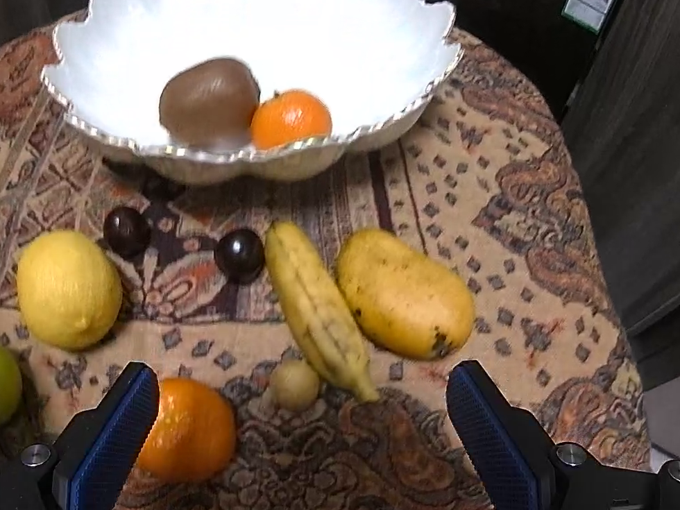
Measured across, the small tan ball at x=294, y=384 comes to 2.4 cm.
The brown kiwi at x=211, y=98 has a depth from the camera of 23.0 cm.
The range from the camera to the mango at x=404, y=295 is 18.6 cm.
Of the white scalloped bowl at x=130, y=28 and the lemon at x=69, y=290, the camera is closer to the lemon.
Along the camera's viewing axis, the small orange at x=291, y=119 is 23.1 cm out.
